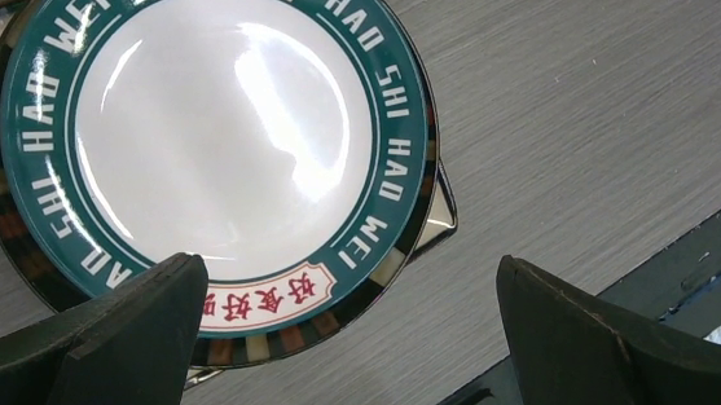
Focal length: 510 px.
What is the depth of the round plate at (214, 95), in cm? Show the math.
Physical span ≈ 19.9 cm
Edges: (12, 54), (417, 197)
Span in pixels = √((417 − 12)² + (197 − 54)²) = 430 px
Depth = focal length × physical span / span in pixels = 510 × 19.9 / 430 = 23.6 cm
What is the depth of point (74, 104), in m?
0.23
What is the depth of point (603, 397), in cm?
8.6
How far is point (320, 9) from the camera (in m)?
0.26
